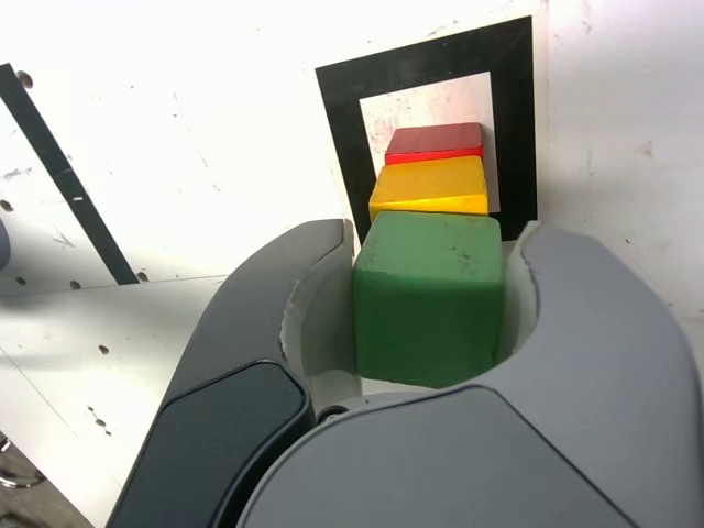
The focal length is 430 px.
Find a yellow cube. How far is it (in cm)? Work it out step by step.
Position in the image: (436, 186)
Opposite edges: (373, 192), (486, 184)
Apparent size = √((486 - 373)² + (192 - 184)²) = 113 px
Real size ≈ 4.0 cm
Distance = focal length × real size / apparent size = 430 × 4.0 / 113 = 15.2 cm
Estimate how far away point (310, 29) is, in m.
0.197
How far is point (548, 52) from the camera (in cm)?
18.3
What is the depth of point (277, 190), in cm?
24.6
